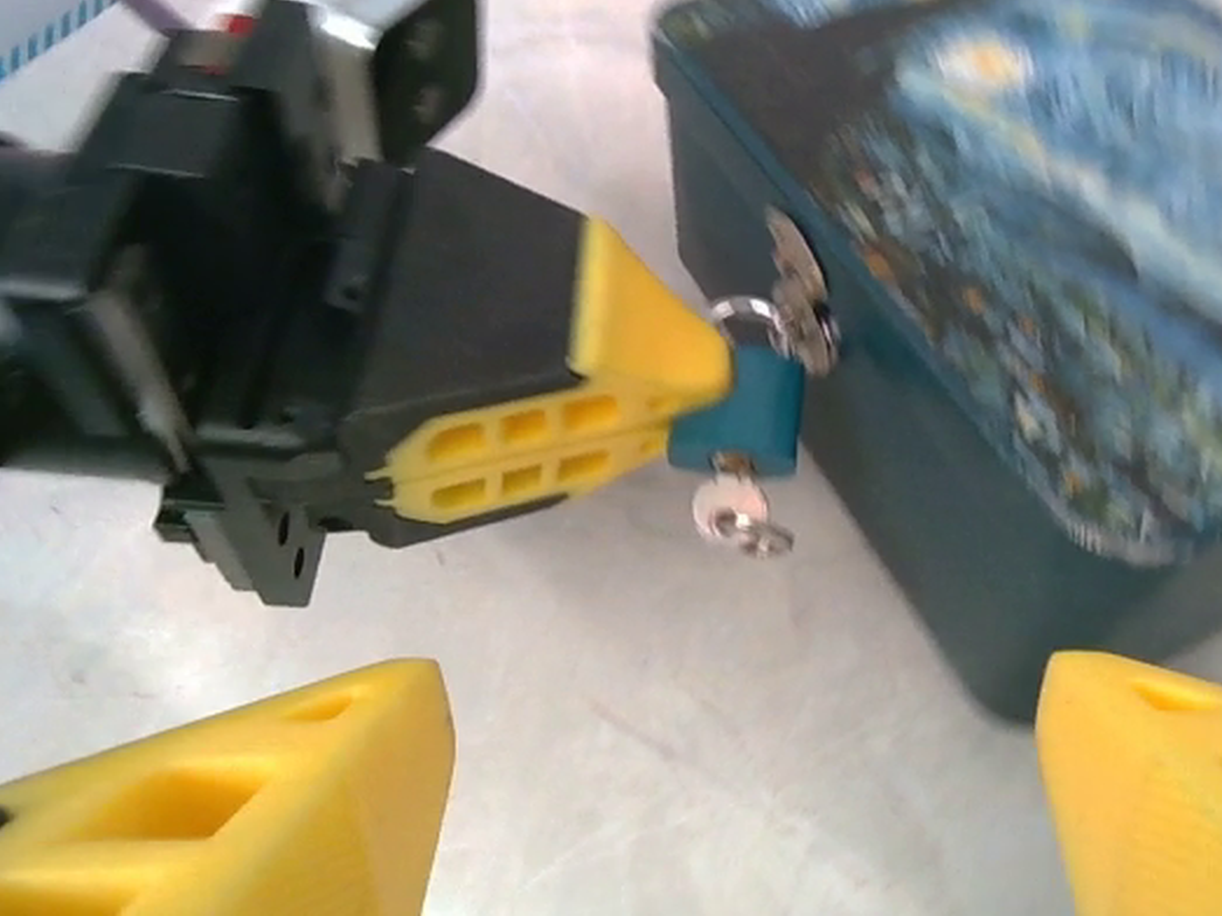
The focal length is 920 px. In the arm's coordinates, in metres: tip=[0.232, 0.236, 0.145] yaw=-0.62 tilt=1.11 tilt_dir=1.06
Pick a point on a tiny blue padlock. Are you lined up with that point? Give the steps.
Tiny blue padlock: pixel (753, 421)
Spot straight below the gripper: (879, 878)
Gap right in the picture ≈ -0.008 m
Gap up in the picture ≈ 0.067 m
Picture right, in the arm's axes = (cos(yaw), sin(yaw)) = (cos(-0.62), sin(-0.62)) = (0.814, -0.581)
Picture up, in the arm's axes = (-sin(yaw), cos(yaw)) = (0.581, 0.814)
Move = gap right × picture right + gap up × picture up = -0.008 × (0.814, -0.581) + 0.067 × (0.581, 0.814) = (0.032, 0.059) m
Target = tip + move = (0.232, 0.236) + (0.032, 0.059) = (0.264, 0.295) m
Distance to move = √(0.032² + 0.059²) = 0.067 m
Lined up (within 0.02 m)? 0.067 ≥ 0.02, so no
